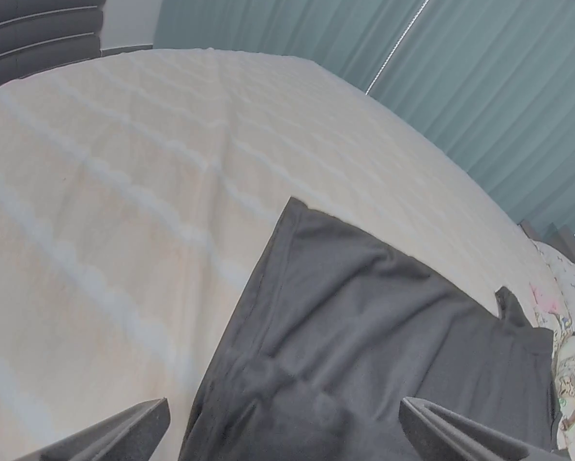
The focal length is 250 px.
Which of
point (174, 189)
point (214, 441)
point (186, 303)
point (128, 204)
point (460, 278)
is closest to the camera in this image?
point (214, 441)

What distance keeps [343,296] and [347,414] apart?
0.308 ft

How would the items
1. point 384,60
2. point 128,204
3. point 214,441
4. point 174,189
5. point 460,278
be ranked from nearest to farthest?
point 214,441
point 128,204
point 174,189
point 460,278
point 384,60

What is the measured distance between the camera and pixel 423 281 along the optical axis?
267mm

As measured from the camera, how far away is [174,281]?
0.16 meters

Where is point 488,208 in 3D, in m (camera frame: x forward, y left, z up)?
(0.857, -0.792, 0.121)

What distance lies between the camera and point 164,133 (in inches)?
10.38

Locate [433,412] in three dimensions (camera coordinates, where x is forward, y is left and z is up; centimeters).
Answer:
(6.3, -5.0, -5.9)

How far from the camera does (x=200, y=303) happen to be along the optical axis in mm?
151

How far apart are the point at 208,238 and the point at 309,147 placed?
250 mm

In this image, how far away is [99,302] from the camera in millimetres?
124

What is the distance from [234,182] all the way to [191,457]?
0.23 meters

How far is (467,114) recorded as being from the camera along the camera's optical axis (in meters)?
1.25

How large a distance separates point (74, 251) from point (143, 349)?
0.08 metres

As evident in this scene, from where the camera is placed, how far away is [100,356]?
106 millimetres

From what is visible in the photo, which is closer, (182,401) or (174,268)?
(182,401)

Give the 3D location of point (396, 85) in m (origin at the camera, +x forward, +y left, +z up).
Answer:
(1.330, -0.616, 0.857)

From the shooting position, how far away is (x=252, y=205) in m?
0.24

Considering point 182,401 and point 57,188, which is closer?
point 182,401

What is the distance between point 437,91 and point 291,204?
152.9cm

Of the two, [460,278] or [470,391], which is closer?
[470,391]

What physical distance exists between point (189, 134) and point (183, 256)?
17.3 cm

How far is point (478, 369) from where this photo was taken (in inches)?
8.51
